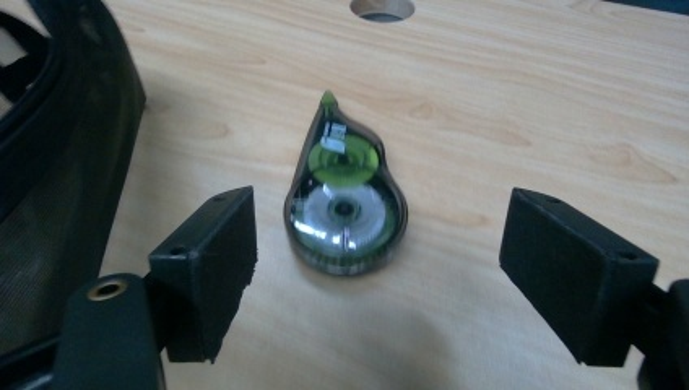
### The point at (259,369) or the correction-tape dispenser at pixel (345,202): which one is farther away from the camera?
The correction-tape dispenser at pixel (345,202) is the farther one.

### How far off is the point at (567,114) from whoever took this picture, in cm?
About 19.7 cm.

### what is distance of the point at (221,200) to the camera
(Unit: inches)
3.5 in, roughly.

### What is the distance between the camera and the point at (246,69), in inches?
Roughly 8.7 in.

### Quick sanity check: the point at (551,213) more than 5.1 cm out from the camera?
yes

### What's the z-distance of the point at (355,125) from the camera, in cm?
About 16.9 cm from the camera.

